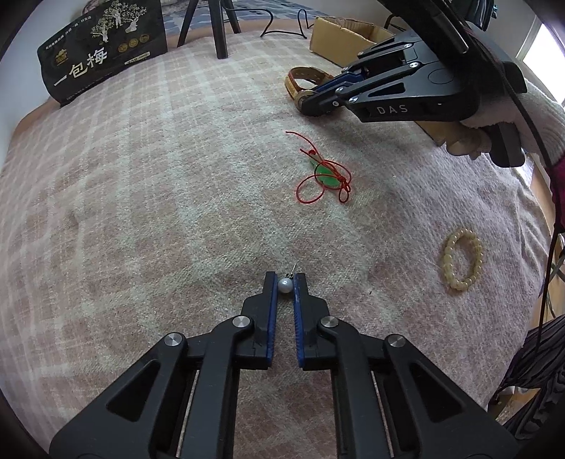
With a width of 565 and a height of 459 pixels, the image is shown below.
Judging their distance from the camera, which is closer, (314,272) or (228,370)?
(228,370)

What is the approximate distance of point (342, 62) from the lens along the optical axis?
0.775ft

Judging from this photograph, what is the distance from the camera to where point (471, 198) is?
0.176 meters

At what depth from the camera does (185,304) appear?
115 mm

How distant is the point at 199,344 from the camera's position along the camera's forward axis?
0.066 meters

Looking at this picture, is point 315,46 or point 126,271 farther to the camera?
point 315,46

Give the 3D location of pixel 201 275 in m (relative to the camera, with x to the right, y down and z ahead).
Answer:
(-0.048, 0.027, 0.123)

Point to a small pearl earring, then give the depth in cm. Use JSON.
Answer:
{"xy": [285, 285], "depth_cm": 12.2}

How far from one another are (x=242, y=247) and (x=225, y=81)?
0.647ft

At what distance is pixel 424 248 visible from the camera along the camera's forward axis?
5.72 inches

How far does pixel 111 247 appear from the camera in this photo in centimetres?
12.0

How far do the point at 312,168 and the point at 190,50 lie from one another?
1.024 ft

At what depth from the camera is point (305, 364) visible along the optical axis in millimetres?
63

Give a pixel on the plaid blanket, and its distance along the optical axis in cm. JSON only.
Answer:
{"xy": [159, 184], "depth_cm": 14.3}

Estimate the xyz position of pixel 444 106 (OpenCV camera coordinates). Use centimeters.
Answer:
(8.2, -6.2, 7.6)

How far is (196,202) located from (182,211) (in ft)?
0.038

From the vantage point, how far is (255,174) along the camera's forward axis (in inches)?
6.04

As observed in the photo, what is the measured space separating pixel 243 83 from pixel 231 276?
205 mm

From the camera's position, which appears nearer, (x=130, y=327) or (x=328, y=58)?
(x=130, y=327)

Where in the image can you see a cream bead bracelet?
[462,259]

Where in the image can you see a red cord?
(326, 175)
